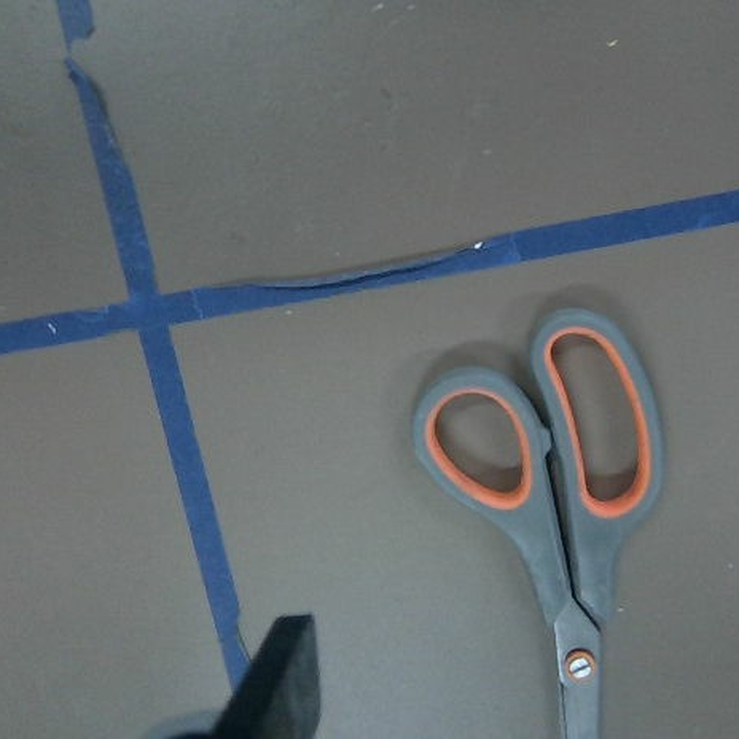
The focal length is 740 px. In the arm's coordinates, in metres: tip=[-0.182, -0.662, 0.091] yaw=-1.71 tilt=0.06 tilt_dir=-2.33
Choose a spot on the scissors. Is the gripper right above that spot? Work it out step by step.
Scissors: pixel (563, 532)
Spot straight below the gripper: (510, 505)
Gap right in the image: about 0.018 m
Gap up in the image: about -0.013 m
Image right, in the arm's axes = (cos(yaw), sin(yaw)) = (cos(-1.71), sin(-1.71)) = (-0.139, -0.990)
Image up, in the arm's axes = (-sin(yaw), cos(yaw)) = (0.990, -0.139)
Move = gap right * image right + gap up * image up = 0.018 * (-0.139, -0.990) + (-0.013) * (0.990, -0.139) = (-0.015, -0.016) m
Goal = tip + move = (-0.182, -0.662) + (-0.015, -0.016) = (-0.197, -0.678) m
Distance to move = sqrt((-0.015)^2 + (-0.016)^2) = 0.022 m
Lined up (within 0.02 m)? 0.022 >= 0.02, so no
